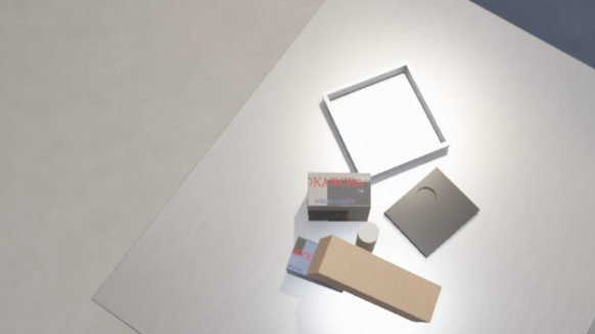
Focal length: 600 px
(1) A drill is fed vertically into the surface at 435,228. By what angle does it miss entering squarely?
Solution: 0 deg
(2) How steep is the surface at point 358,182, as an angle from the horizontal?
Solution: 0 deg
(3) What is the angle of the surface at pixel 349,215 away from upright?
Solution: 0 deg
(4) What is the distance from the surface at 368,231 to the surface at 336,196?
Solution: 2.5 in
